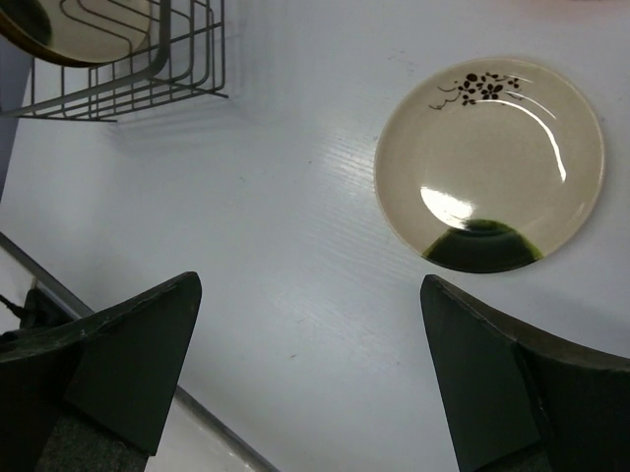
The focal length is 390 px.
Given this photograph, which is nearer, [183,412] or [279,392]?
[279,392]

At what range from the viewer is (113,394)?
9.1 cm

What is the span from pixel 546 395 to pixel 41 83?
2.307ft

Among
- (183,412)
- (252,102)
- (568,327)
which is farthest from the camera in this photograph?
(183,412)

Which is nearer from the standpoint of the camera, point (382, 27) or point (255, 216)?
point (382, 27)

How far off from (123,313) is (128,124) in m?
0.438

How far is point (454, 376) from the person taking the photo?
111 mm

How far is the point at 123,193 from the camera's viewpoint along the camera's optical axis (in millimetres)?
469

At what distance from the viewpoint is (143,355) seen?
0.344ft

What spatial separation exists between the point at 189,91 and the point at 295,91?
13.8 centimetres

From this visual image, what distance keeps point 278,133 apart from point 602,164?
25.9 cm

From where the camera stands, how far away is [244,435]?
385mm

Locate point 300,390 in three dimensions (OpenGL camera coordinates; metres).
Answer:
(-0.021, -0.146, -0.356)

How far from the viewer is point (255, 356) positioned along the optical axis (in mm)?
379

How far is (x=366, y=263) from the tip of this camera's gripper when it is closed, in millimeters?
183

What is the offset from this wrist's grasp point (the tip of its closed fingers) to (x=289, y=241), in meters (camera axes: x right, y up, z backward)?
(-0.026, 0.011, -0.212)

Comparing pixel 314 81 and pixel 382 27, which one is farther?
pixel 314 81

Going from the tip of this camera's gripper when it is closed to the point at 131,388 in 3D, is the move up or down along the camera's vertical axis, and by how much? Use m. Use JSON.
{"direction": "down", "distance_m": 0.021}

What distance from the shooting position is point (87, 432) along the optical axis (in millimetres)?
81

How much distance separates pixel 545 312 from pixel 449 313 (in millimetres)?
193

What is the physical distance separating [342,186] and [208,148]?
162 mm

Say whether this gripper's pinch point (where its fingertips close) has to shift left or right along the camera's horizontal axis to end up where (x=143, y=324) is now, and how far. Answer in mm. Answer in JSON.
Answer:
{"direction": "left", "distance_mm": 43}

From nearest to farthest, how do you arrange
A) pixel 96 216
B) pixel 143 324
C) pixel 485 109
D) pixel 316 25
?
pixel 143 324
pixel 485 109
pixel 316 25
pixel 96 216

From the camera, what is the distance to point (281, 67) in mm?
366

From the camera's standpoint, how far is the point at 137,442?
10.2 cm

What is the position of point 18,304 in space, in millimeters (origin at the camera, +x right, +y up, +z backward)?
(-448, -104, -559)

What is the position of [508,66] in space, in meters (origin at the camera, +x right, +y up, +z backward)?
(0.129, 0.117, -0.267)
